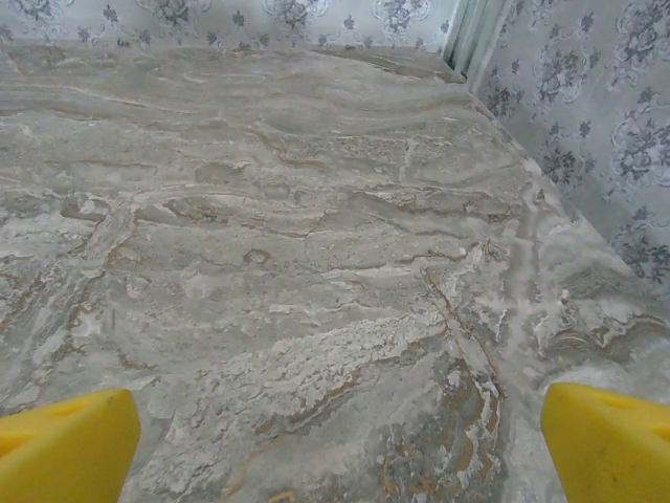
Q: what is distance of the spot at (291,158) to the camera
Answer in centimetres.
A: Roughly 29.2 cm.
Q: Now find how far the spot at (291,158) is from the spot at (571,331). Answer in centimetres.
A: Roughly 20.7 cm.
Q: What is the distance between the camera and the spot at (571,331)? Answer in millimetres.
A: Roughly 223 mm.
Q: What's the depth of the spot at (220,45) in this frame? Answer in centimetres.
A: Roughly 41.5 cm.
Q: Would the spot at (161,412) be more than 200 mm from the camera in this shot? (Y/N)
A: N.
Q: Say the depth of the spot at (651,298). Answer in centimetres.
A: Roughly 24.8 cm.
